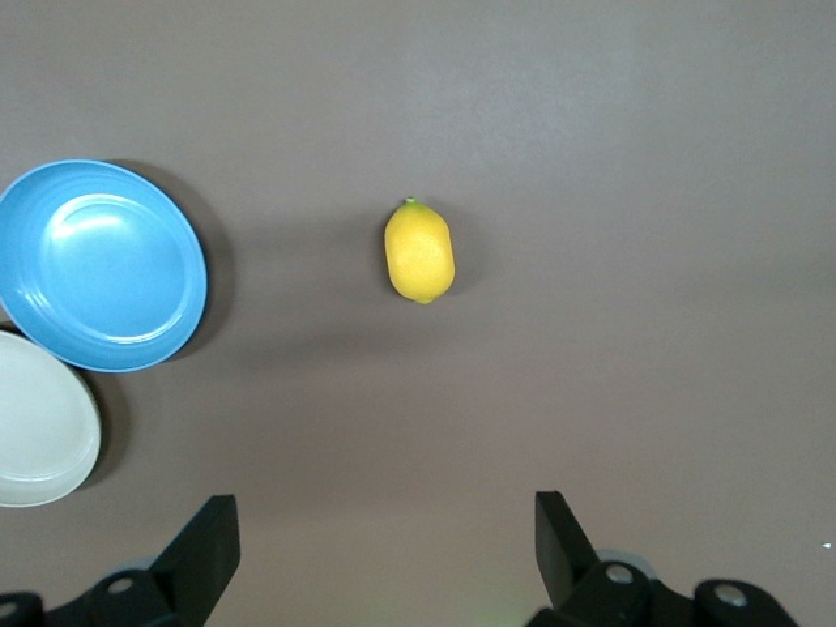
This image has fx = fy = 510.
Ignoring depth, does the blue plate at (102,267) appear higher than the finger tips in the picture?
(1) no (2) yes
2
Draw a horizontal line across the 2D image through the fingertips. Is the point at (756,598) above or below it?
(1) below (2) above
1
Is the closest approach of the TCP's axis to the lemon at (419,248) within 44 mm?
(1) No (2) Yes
1
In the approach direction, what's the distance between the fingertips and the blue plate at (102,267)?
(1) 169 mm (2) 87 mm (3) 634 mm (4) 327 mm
4
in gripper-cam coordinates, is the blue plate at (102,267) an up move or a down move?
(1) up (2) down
1
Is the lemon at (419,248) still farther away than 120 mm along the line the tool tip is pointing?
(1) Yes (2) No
1
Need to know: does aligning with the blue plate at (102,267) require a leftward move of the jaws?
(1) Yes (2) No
1
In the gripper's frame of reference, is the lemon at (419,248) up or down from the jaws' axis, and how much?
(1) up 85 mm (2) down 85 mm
1
